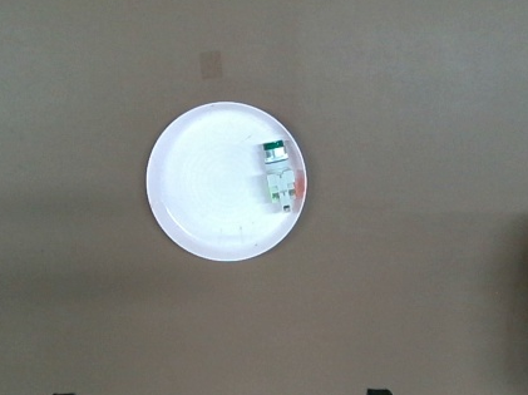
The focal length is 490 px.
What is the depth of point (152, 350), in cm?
61.7
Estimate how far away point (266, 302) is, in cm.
60.8
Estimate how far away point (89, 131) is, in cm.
56.4
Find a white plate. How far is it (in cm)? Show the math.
Location: (211, 205)
Endpoints: (147, 181), (306, 181)
Size in pixels = 306 − 147 = 159 px
Physical size ≈ 18.6 cm
Distance = focal length × physical size ÷ size in pixels = 490 × 18.6 ÷ 159 = 57.3 cm
